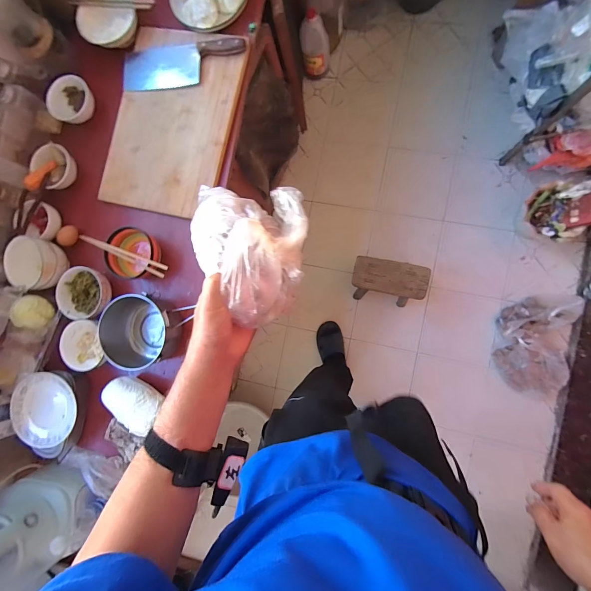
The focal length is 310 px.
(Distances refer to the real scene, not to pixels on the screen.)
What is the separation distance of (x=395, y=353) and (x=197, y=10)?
1348mm

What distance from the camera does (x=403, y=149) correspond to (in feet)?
4.73

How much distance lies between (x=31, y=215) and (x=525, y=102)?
1.66 m

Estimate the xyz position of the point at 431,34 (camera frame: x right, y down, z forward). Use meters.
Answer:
(0.674, -1.295, 1.536)

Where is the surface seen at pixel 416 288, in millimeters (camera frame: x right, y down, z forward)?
(448, -27, 1150)

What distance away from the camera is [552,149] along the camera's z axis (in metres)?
1.22

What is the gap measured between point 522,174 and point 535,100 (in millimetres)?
410

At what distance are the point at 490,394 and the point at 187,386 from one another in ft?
4.64

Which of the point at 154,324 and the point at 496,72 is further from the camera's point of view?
the point at 496,72

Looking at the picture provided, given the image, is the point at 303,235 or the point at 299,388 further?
the point at 299,388

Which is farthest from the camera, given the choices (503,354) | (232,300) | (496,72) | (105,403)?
(496,72)

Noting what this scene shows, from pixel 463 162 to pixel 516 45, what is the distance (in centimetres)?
43.1

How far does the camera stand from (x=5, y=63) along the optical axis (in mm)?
722

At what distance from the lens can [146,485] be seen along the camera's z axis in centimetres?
31.8

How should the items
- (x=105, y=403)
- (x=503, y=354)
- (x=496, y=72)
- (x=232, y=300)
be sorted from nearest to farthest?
(x=232, y=300) → (x=105, y=403) → (x=503, y=354) → (x=496, y=72)

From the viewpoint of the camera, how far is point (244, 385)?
1472 mm

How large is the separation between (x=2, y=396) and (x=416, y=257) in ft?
4.91

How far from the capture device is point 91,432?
82.5 centimetres

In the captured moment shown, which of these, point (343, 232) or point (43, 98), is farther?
point (343, 232)

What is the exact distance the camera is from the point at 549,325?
50.50 inches

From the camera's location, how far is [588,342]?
1286 millimetres

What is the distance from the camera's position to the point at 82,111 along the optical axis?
2.582ft

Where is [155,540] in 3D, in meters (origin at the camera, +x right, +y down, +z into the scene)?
(-0.141, 0.248, 0.313)
